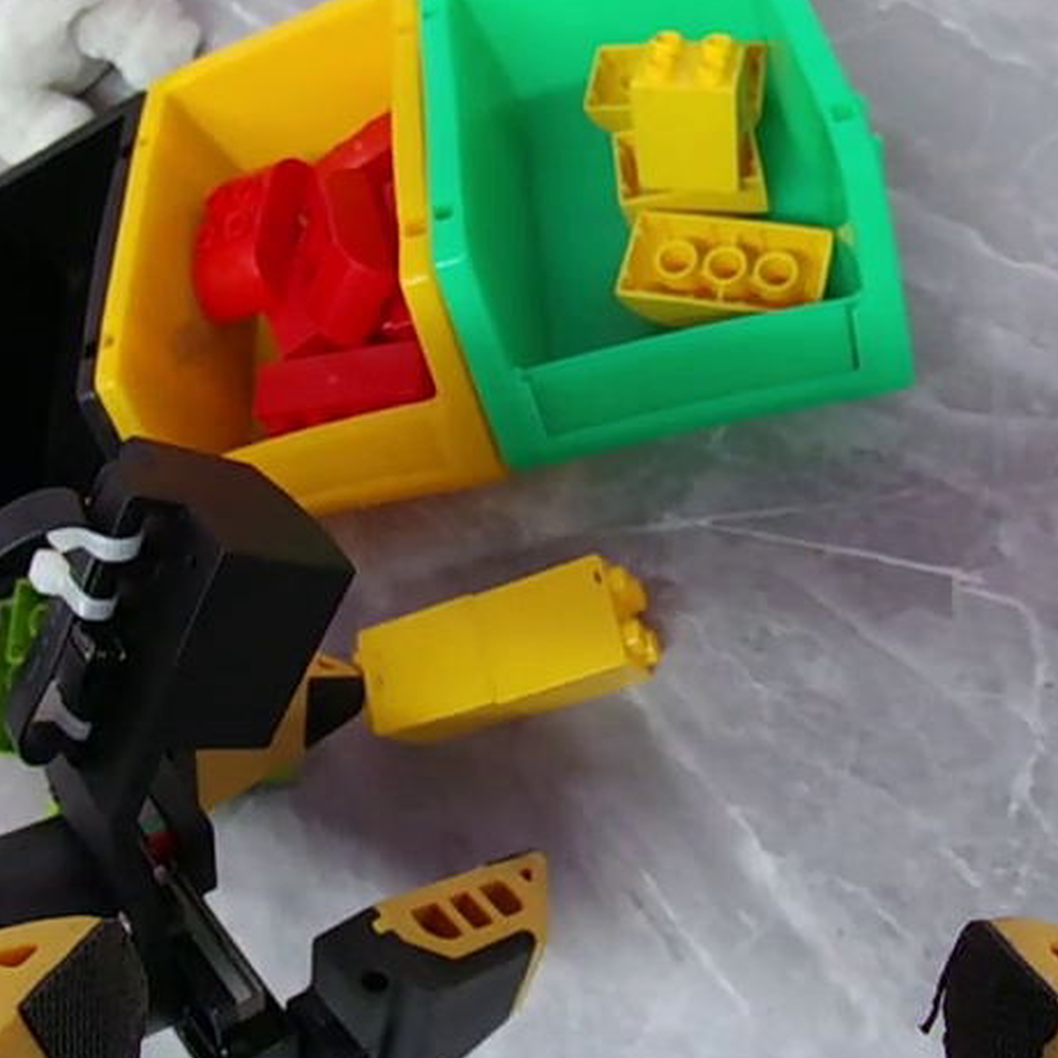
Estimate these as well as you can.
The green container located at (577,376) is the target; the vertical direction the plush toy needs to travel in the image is down.
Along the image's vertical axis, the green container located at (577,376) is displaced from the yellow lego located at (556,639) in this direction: up.
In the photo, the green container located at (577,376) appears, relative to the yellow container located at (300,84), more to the right.
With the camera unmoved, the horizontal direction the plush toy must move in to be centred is right.
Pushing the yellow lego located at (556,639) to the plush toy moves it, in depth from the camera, farther
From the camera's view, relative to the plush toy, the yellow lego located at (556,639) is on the right.
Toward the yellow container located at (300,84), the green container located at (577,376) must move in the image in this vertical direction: up.
